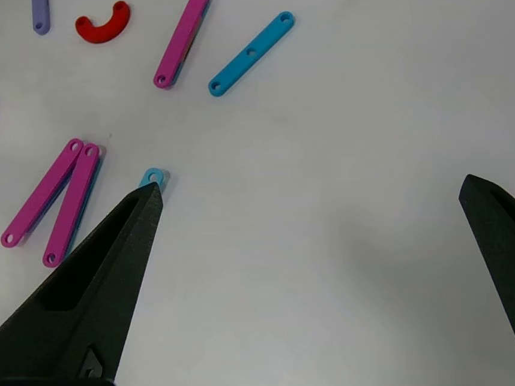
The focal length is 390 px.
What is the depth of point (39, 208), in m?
0.391
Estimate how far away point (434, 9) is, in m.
0.378
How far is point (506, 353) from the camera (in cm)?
28.6
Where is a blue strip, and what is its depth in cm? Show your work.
Position in the image: (282, 24)
Opposite edges: (210, 93), (292, 14)
Size in pixels = √((292 - 210)² + (93 - 14)²) = 114 px
True size ≈ 11.8 cm
Depth = focal length × true size / size in pixels = 390 × 11.8 / 114 = 40.4 cm
